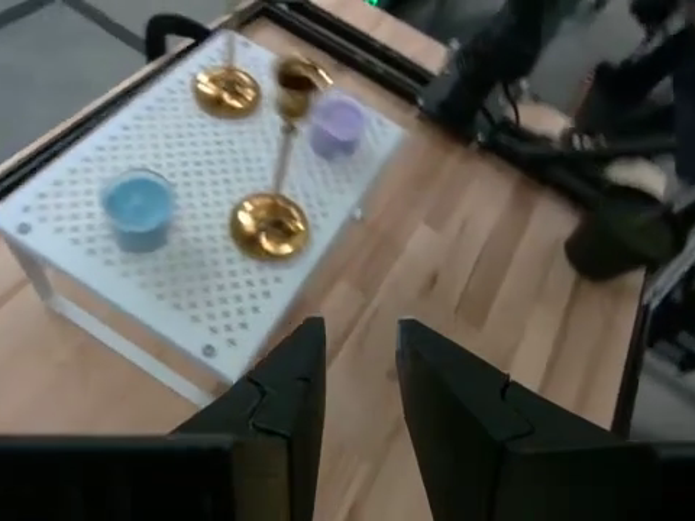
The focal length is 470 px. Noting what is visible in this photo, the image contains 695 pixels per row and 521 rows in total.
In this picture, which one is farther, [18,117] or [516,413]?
[18,117]

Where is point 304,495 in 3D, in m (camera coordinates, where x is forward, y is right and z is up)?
(0.075, -0.007, -0.038)

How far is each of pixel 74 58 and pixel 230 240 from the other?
1858 mm

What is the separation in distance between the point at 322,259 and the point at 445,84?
467 mm

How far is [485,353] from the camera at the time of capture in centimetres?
57.8

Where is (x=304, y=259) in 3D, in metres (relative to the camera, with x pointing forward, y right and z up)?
(0.393, -0.036, 0.000)

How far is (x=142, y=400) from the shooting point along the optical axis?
0.446m

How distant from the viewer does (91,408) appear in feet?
1.410

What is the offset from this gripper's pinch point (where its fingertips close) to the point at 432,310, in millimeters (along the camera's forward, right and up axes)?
(478, 101, -42)

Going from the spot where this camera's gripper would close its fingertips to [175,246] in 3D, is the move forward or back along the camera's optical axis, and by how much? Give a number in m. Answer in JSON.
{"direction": "forward", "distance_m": 0.258}

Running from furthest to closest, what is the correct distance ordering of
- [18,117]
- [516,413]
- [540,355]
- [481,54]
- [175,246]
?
[18,117], [481,54], [540,355], [175,246], [516,413]

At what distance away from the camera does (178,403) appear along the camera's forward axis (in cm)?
45.4

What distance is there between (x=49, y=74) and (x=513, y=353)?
1.913 metres

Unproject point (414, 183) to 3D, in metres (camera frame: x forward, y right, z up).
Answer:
(0.686, 0.096, 0.111)

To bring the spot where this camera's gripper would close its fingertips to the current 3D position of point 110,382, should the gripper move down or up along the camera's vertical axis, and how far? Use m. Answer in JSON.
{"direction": "down", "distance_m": 0.101}

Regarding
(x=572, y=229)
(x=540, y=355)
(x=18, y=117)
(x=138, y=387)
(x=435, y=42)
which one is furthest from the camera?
(x=18, y=117)

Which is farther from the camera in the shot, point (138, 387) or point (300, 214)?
point (138, 387)

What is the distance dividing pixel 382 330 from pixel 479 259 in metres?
0.185

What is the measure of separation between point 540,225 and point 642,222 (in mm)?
128

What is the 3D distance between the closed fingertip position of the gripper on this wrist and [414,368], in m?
0.021

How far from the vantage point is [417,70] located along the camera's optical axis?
2.589 feet

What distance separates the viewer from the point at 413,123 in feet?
2.452

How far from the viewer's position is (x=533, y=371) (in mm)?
585

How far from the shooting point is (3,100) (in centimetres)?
159.1

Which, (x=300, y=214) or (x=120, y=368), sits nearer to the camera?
(x=300, y=214)

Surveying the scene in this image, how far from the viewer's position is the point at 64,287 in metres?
0.477

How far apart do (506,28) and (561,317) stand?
38.8cm
